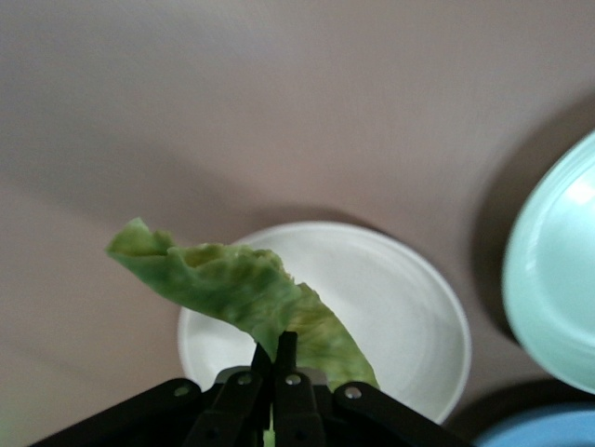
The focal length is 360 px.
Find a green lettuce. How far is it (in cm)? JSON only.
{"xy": [238, 284], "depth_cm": 14.6}
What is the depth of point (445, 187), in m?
0.225
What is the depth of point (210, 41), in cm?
21.3
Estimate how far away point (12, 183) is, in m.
0.259
